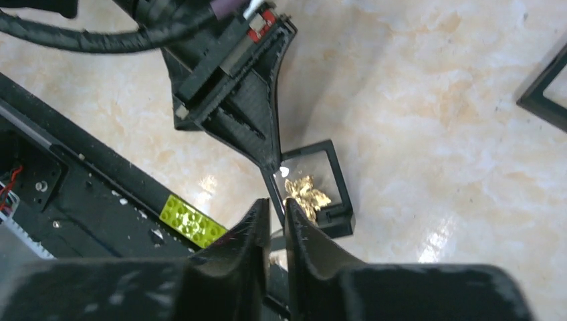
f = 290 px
1. How far back from the lens is pixel (27, 104)?
a. 411 millimetres
b. 688 millimetres
a
2. Of pixel (448, 206) and pixel (224, 90), is the latter farther from the camera?
a. Yes
b. No
b
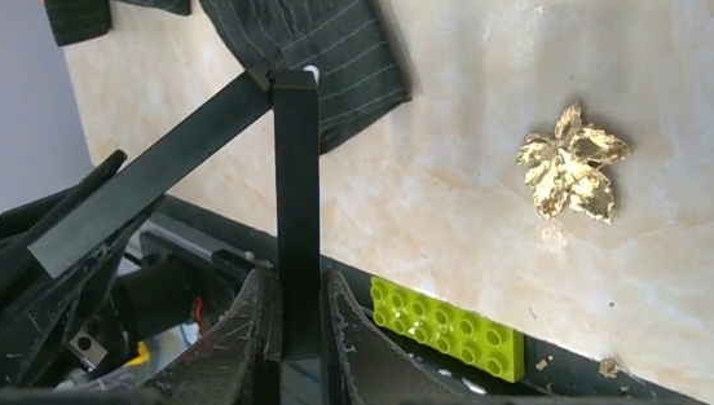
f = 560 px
3. How far back from the lens is pixel (126, 317)?
a. 960 millimetres
b. 457 millimetres
b
4. Of pixel (263, 23) and pixel (102, 167), is the latter farther from the camera?
a. No
b. Yes
a
